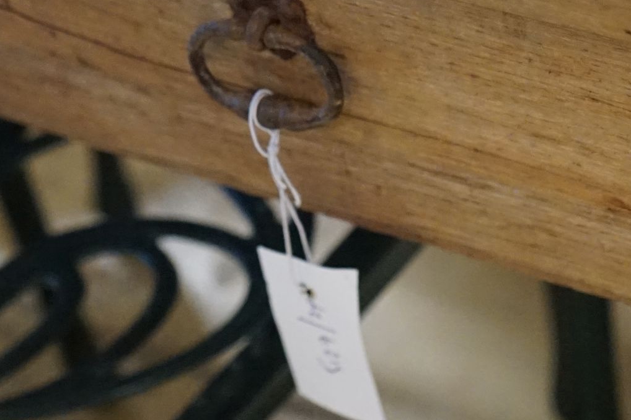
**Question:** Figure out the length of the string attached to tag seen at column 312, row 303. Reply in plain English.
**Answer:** Lengthwise, the string attached to tag seen at column 312, row 303 comes in at around 11.1 cm.

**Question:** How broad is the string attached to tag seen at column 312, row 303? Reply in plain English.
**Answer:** The width across the string attached to tag seen at column 312, row 303 works out to 2.9 cm.

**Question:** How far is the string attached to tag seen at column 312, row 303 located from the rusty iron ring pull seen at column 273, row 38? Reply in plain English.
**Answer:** The estimated distance from the rusty iron ring pull seen at column 273, row 38 to the string attached to tag seen at column 312, row 303 is 11.6 cm.

